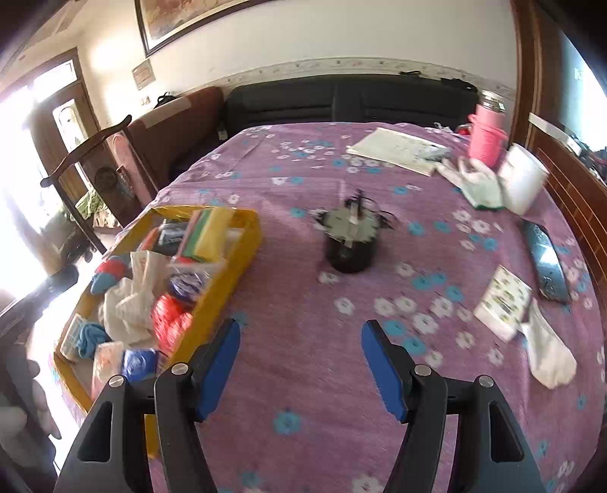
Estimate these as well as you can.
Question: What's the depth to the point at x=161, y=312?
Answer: approximately 20.6 centimeters

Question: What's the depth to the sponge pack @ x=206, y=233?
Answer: approximately 23.7 centimeters

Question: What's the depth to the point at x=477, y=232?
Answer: approximately 26.1 centimeters

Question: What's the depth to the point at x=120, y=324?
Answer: approximately 21.6 centimeters

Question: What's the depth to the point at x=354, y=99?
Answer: approximately 112.5 centimeters

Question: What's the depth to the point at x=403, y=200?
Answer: approximately 32.3 centimeters

